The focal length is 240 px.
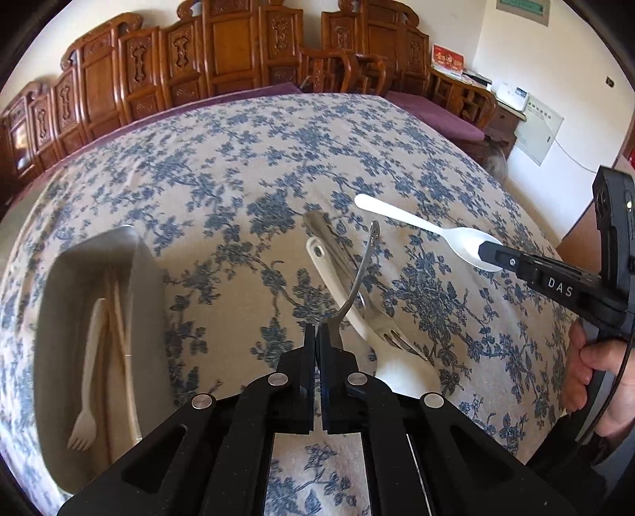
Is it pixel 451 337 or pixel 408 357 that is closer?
pixel 408 357

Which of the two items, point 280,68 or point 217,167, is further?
point 280,68

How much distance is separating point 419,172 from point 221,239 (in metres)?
0.286

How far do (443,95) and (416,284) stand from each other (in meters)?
1.460

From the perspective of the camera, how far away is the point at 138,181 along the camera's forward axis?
0.272m

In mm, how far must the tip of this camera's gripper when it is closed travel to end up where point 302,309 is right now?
55

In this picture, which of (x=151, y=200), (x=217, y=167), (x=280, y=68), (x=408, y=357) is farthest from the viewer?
(x=280, y=68)

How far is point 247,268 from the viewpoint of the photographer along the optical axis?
202 mm

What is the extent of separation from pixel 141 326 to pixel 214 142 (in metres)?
0.330

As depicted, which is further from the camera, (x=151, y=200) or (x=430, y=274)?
(x=151, y=200)

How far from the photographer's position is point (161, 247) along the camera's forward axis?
0.685ft

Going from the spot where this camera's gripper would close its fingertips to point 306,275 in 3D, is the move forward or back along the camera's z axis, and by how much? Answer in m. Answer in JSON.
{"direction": "forward", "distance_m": 0.072}

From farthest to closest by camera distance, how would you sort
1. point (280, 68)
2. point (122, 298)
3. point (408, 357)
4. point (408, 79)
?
1. point (408, 79)
2. point (280, 68)
3. point (122, 298)
4. point (408, 357)

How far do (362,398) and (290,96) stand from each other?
652 mm

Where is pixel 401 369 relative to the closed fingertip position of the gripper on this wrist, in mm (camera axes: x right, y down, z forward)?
(53, 28, 8)

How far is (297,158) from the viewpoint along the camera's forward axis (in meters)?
0.307

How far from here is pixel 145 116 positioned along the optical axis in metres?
0.779

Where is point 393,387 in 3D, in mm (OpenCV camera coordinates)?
(48, 73, 134)

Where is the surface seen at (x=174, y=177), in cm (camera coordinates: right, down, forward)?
(-19.6, -12.7, 27.6)

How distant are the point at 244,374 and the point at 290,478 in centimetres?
8.0

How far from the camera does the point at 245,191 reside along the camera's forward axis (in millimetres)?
261

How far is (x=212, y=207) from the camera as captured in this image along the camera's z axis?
0.243 metres

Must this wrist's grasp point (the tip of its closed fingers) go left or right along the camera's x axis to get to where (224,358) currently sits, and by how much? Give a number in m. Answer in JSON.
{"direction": "left", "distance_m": 0.066}

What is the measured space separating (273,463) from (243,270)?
0.151 m

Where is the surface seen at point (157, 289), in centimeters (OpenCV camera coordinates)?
(-12.8, 1.6, 16.6)

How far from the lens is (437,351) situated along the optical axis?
170 mm

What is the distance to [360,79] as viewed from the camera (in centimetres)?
70.8
